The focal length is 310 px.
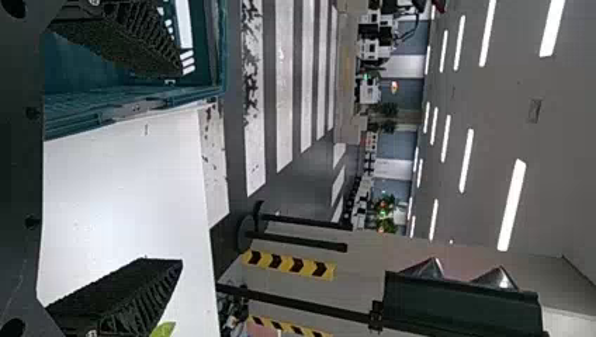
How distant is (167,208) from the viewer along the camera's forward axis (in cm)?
53.8

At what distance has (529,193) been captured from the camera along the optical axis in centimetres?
333.8

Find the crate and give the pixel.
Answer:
(132,108)

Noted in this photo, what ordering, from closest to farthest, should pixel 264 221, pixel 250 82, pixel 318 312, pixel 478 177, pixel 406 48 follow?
pixel 318 312 → pixel 250 82 → pixel 264 221 → pixel 478 177 → pixel 406 48

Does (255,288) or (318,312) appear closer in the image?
(318,312)

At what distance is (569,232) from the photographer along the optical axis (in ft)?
8.455

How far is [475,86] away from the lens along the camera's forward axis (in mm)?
5732

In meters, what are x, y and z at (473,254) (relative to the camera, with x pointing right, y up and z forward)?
(1.547, -0.779, 2.678)

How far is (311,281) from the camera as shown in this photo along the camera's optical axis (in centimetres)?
250.3

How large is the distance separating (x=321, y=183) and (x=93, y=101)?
5527 millimetres

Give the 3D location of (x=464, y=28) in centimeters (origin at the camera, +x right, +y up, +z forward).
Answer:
(389.8, 325.1, 708.1)

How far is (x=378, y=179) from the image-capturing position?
47.181 ft

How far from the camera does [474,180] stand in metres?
5.314

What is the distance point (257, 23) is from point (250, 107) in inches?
27.76

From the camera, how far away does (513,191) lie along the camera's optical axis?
12.015 ft

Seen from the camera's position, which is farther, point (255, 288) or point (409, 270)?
point (255, 288)

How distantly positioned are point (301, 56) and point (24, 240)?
3.962 meters

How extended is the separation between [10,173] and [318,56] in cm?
481.0
